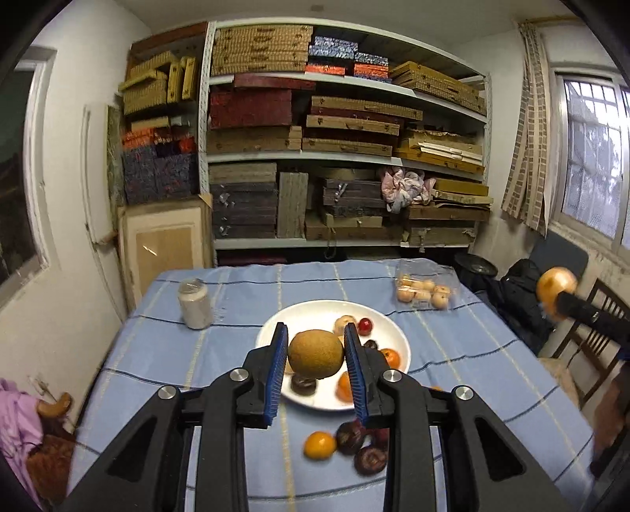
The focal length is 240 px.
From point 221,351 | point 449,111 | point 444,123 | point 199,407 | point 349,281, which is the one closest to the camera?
point 199,407

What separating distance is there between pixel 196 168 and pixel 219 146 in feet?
0.705

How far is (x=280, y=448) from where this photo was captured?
9.92 inches

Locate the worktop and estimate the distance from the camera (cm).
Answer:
(473, 355), 39.6 cm

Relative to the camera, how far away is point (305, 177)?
4.349ft

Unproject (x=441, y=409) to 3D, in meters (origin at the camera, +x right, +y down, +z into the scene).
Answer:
(0.041, 0.047, 0.062)

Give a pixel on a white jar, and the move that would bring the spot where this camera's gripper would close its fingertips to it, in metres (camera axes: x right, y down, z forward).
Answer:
(194, 304), offset (-0.231, 0.034, 0.285)

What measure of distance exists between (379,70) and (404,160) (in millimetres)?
632

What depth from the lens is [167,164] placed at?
1.171m

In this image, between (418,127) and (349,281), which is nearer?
(349,281)

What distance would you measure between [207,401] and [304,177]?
4.538ft

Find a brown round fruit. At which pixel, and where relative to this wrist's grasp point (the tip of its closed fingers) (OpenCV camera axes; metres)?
[315,353], offset (0.000, 0.006, -0.019)

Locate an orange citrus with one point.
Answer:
[391, 358]

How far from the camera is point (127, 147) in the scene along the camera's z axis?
106.0cm

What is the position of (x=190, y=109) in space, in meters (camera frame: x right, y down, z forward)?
(-0.858, -1.081, 1.220)

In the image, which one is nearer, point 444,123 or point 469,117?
point 469,117

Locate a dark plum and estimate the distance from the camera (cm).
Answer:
(303, 385), 31.6 cm

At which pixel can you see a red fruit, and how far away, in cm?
[364, 325], 43.9 cm

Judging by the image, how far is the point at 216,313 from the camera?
49.5 centimetres

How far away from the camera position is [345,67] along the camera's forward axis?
102.7 centimetres

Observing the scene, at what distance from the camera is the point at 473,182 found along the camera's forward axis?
4.671ft

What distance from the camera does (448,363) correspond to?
1.258 ft

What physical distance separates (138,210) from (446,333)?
157.2cm
